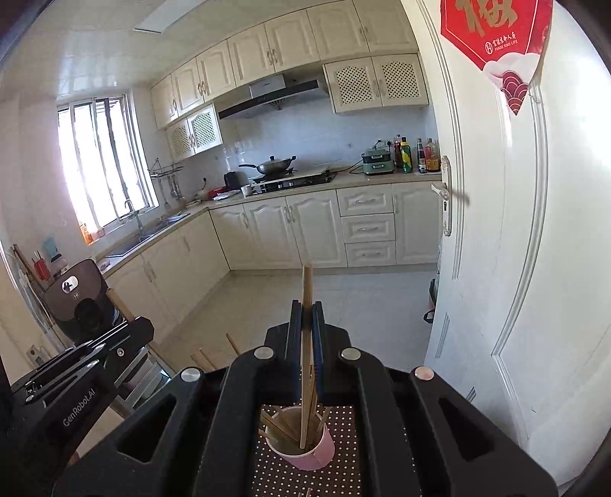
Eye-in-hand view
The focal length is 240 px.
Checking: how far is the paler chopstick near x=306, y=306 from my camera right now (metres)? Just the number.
0.12
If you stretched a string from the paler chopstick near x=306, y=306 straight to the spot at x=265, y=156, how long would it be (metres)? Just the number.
2.26
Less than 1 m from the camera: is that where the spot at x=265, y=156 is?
No
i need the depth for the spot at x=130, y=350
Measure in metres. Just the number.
0.10
